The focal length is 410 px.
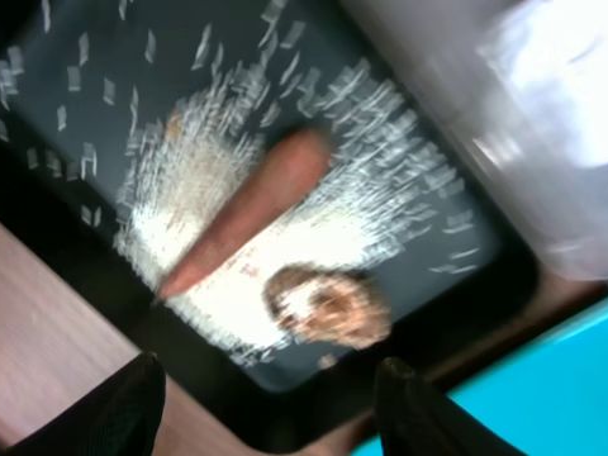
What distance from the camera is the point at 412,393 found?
0.249 feet

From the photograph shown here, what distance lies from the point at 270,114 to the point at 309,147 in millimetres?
29

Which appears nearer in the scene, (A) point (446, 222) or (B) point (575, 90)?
(B) point (575, 90)

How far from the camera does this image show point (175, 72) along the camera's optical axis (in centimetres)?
20.5

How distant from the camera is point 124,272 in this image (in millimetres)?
238

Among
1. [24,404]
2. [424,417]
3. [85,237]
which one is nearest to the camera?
[424,417]

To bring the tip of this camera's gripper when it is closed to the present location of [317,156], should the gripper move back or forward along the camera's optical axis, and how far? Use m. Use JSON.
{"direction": "forward", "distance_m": 0.111}

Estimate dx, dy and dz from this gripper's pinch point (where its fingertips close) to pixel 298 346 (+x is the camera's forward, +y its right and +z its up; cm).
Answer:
(16.3, 0.5, -4.0)

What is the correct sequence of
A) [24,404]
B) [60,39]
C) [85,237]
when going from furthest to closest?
[24,404] > [85,237] > [60,39]

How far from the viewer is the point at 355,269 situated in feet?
0.785

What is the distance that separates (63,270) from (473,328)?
223 millimetres

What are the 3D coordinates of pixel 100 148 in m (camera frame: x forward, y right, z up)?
(0.218, -0.112, 0.044)

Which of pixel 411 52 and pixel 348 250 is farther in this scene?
pixel 348 250

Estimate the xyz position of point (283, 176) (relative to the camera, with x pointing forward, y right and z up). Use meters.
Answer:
(0.204, -0.011, 0.025)

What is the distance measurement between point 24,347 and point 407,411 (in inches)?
11.20

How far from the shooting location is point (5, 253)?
24.0 cm

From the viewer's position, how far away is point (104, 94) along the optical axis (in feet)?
0.683

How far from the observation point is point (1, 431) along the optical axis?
11.39 inches

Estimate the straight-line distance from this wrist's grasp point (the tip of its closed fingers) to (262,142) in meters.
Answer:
0.146

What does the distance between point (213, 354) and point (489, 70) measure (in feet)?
0.710

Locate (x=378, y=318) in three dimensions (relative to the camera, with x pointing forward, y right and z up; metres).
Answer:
(0.229, 0.040, -0.049)

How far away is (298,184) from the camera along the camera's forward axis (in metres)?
0.207

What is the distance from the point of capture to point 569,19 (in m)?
0.165

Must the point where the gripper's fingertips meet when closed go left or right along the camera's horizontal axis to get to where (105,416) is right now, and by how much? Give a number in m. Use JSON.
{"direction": "left", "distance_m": 0.022}

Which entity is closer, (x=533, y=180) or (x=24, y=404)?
(x=533, y=180)

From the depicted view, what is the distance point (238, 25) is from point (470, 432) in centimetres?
19.5

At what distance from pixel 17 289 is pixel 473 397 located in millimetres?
302
